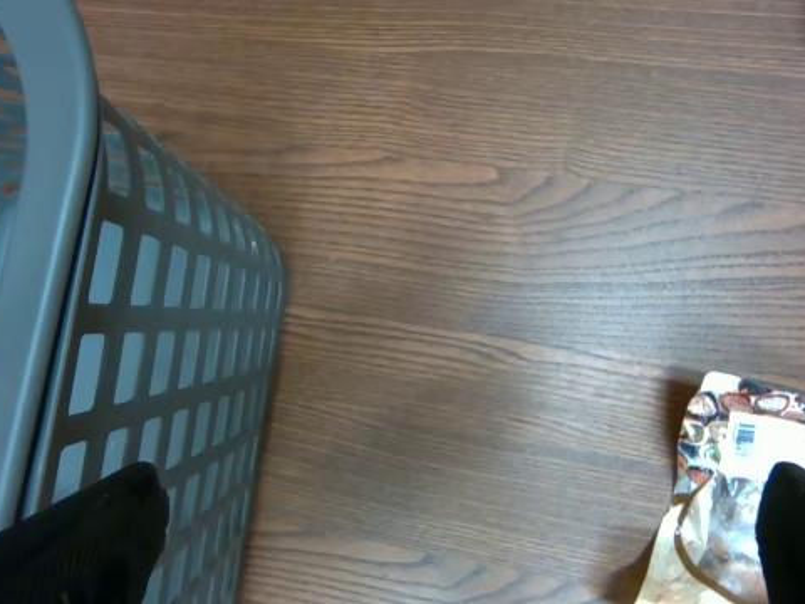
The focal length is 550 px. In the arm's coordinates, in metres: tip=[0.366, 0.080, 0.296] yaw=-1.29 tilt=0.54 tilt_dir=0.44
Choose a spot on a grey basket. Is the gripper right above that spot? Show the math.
Grey basket: pixel (91, 294)
Spot straight below the gripper: (472, 382)
Error right in the picture: about -0.112 m
Error up in the picture: about 0.041 m
Picture right, in the arm's axes = (cos(yaw), sin(yaw)) = (cos(-1.29), sin(-1.29)) = (0.277, -0.961)
Picture up, in the arm's axes = (-sin(yaw), cos(yaw)) = (0.961, 0.277)
Move = error right * picture right + error up * picture up = -0.112 * (0.277, -0.961) + 0.041 * (0.961, 0.277) = (0.008, 0.119) m
New position = tip + move = (0.366, 0.080) + (0.008, 0.119) = (0.374, 0.199) m
Distance to move = sqrt(0.008^2 + 0.119^2) = 0.119 m
Lined up (within 0.02 m)? 0.119 >= 0.02, so no
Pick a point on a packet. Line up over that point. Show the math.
Packet: pixel (755, 426)
Spot straight below the gripper: (472, 382)
Error right in the picture: about 0.183 m
Error up in the picture: about -0.026 m
Picture right, in the arm's axes = (cos(yaw), sin(yaw)) = (cos(-1.29), sin(-1.29)) = (0.277, -0.961)
Picture up, in the arm's axes = (-sin(yaw), cos(yaw)) = (0.961, 0.277)
Move = error right * picture right + error up * picture up = 0.183 * (0.277, -0.961) + (-0.026) * (0.961, 0.277) = (0.026, -0.183) m
New position = tip + move = (0.366, 0.080) + (0.026, -0.183) = (0.392, -0.103) m
Distance to move = sqrt(0.026^2 + (-0.183)^2) = 0.185 m
Lined up to begin with (within 0.02 m)? 0.185 >= 0.02, so no
